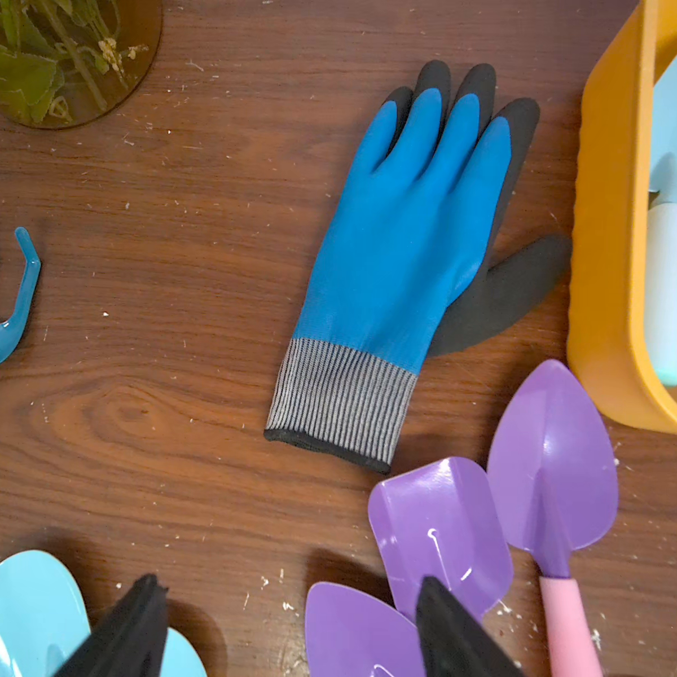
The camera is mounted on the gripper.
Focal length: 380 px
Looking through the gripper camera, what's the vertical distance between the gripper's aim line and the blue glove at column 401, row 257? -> Jog 4 cm up.
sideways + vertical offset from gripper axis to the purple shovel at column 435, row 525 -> The gripper should go 8 cm to the right and 8 cm down.
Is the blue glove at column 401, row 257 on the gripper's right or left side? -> Hmm, right.
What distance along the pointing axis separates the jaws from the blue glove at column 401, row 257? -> Roughly 17 cm ahead of the tips.
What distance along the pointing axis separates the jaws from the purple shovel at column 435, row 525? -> 9 cm forward.
